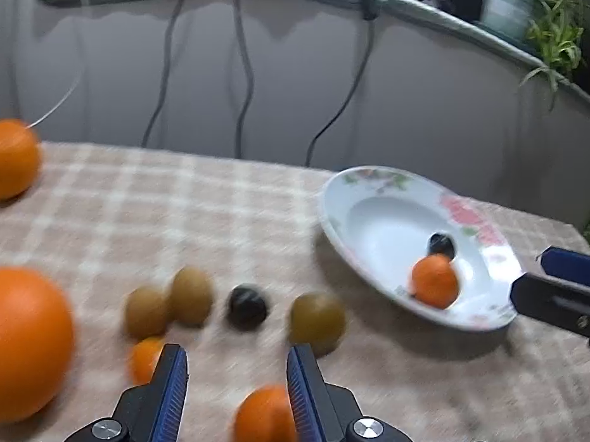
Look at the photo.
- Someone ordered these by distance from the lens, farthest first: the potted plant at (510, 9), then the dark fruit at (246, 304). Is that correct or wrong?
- correct
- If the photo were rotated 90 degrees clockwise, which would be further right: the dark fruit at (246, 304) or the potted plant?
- the potted plant
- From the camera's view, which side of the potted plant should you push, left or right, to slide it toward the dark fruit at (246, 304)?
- right
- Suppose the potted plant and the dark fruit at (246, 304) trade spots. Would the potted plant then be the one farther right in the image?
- no
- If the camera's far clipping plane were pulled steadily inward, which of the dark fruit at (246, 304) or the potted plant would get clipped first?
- the potted plant
